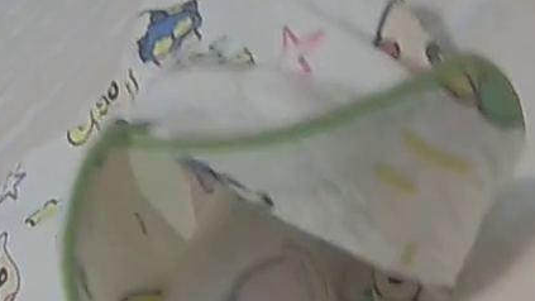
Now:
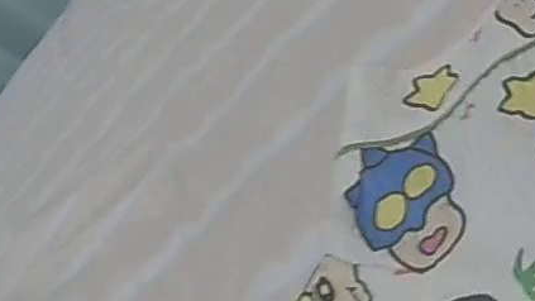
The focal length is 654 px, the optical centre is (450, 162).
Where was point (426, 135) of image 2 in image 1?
[192, 3]
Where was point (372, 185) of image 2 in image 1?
[154, 34]
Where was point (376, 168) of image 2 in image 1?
[158, 24]
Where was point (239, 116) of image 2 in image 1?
[87, 28]
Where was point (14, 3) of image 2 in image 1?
out of view
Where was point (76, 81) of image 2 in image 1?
out of view
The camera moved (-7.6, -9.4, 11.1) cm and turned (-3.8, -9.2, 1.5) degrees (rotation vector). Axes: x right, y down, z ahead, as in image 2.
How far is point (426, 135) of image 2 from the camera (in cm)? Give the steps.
Match in image 1: (192, 3)
Lens distortion: too large to triangulate
Depth ≈ 22.1 cm
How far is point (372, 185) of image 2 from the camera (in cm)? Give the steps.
Match in image 1: (154, 34)
Lens distortion: too large to triangulate
Depth ≈ 22.3 cm
